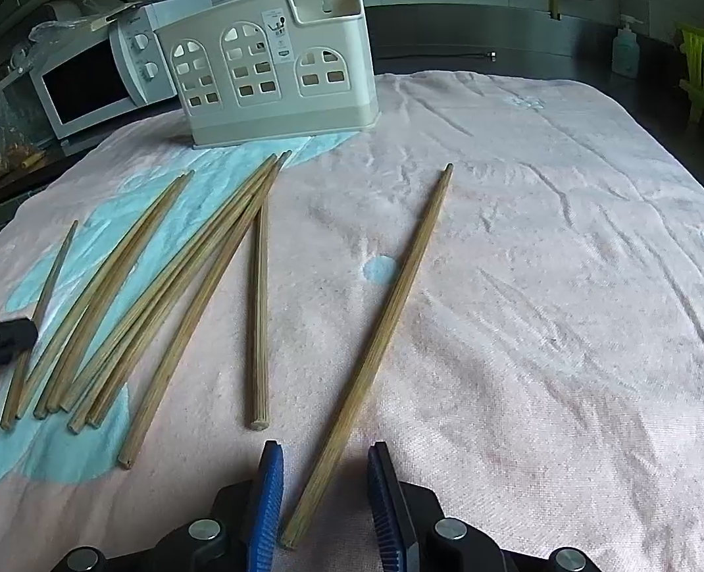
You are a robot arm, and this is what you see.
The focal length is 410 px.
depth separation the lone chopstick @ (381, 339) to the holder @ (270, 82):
17.1 cm.
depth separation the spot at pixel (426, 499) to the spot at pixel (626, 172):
17.0 cm.
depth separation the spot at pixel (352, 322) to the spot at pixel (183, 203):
11.9 cm.
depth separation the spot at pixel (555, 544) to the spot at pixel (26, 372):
8.6 cm.
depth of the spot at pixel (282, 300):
18.5 cm.
